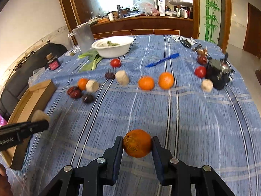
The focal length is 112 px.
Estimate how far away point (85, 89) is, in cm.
26.5
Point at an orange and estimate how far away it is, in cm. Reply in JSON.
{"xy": [137, 142], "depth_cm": 10.4}
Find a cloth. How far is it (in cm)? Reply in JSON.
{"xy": [192, 120], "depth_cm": 17.4}
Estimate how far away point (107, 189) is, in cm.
12.6
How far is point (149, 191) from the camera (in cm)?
12.0
